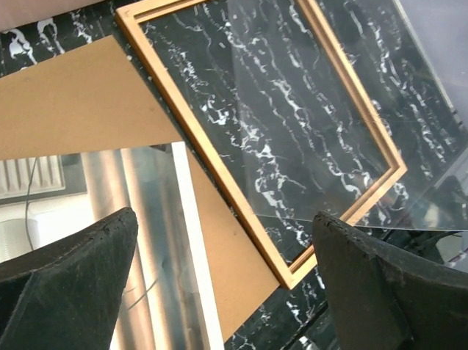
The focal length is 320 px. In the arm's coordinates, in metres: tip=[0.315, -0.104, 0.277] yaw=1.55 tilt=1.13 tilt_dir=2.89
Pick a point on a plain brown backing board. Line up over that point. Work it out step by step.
Plain brown backing board: at (75, 106)
Where the gripper would land: (130, 230)
Gap right in the image ≈ -0.073 m
Gap up in the image ≈ 0.143 m
Image right, in the arm's axes = (cos(yaw), sin(yaw)) = (cos(1.55), sin(1.55)) = (0.021, 1.000)
Image up, in the arm's axes = (-sin(yaw), cos(yaw)) = (-1.000, 0.021)
Move = gap right × image right + gap up × image up = -0.073 × (0.021, 1.000) + 0.143 × (-1.000, 0.021) = (-0.145, -0.070) m
Target = tip + move = (0.315, -0.104) + (-0.145, -0.070) = (0.170, -0.174) m
Length of the move = √((-0.145)² + (-0.070)²) = 0.161 m
Lined up before moving (within 0.02 m)? 0.161 ≥ 0.02, so no
